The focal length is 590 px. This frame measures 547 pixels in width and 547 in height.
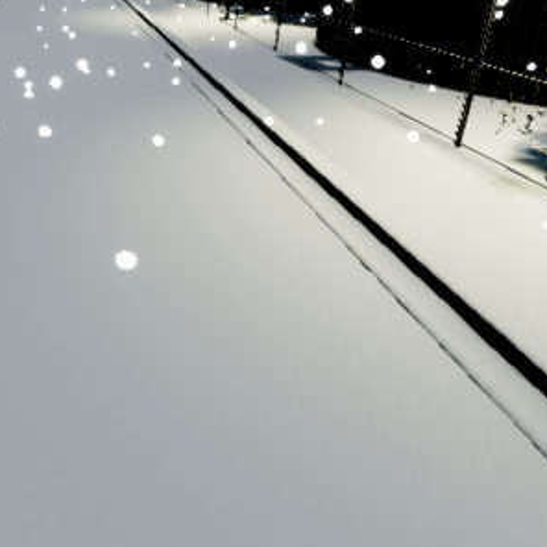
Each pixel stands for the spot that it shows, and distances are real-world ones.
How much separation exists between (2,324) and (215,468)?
7.99ft

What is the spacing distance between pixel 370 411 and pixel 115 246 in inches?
135

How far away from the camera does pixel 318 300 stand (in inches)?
241

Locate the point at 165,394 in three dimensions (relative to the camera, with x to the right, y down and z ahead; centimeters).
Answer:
(-86, 94, 457)

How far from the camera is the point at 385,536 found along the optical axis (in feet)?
12.4

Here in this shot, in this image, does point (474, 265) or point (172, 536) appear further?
point (474, 265)

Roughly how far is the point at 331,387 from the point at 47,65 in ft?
46.1

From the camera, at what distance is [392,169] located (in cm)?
1025

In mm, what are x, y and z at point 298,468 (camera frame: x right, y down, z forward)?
(140, 1313, 4146)

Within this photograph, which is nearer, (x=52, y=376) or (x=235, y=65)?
(x=52, y=376)

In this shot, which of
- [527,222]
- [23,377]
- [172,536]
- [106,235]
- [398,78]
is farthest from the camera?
[398,78]

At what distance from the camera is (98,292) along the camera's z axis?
5.71 metres

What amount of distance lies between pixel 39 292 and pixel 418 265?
3.98 m

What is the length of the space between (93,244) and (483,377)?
4.18m

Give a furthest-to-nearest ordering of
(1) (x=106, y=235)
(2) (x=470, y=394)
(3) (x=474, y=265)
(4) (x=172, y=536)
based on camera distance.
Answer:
(3) (x=474, y=265), (1) (x=106, y=235), (2) (x=470, y=394), (4) (x=172, y=536)

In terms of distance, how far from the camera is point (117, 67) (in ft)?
52.2

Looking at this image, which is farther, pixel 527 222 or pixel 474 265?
pixel 527 222

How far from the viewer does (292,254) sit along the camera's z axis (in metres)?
6.98

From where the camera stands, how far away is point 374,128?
1205 cm

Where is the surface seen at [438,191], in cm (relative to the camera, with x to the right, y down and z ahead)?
(251, -131, 969)

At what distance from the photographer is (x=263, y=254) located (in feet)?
22.6

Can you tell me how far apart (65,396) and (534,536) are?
3251mm

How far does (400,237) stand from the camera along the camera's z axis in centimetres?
699
